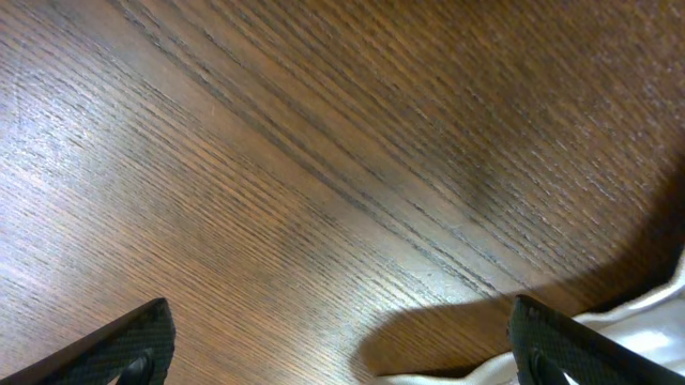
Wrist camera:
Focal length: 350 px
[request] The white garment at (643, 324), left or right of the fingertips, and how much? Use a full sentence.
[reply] The horizontal offset in the image from the tool tip to the white garment is 4 inches right.
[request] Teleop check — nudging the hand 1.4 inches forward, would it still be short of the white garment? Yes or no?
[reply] No.
